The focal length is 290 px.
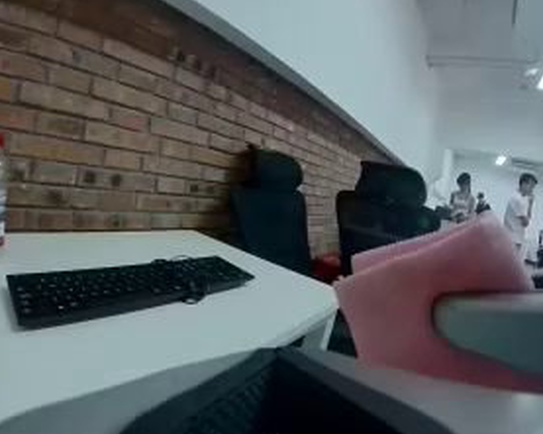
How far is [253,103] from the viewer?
1159mm

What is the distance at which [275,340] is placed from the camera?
0.449 m

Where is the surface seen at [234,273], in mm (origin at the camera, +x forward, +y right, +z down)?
(617, -79, 121)

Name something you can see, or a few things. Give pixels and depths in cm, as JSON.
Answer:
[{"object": "cloth", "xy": [426, 301], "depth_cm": 13.7}]

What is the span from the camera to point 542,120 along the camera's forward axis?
312.8 cm

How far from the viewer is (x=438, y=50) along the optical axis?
3.199 m

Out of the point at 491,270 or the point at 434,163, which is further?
the point at 434,163

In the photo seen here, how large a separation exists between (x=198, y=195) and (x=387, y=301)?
0.959m

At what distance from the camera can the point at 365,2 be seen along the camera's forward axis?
4.865 ft

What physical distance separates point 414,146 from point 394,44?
139.4 cm

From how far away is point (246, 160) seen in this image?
47.14 inches

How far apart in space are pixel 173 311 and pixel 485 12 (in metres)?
3.704

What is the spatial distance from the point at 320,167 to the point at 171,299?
54.90 inches

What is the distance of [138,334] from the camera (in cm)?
37.0

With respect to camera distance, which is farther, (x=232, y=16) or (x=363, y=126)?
(x=363, y=126)

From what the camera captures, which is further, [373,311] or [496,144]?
[496,144]

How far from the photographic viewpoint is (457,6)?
2357 millimetres

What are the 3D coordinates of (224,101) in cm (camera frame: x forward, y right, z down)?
(103.6, -17.3, -42.7)
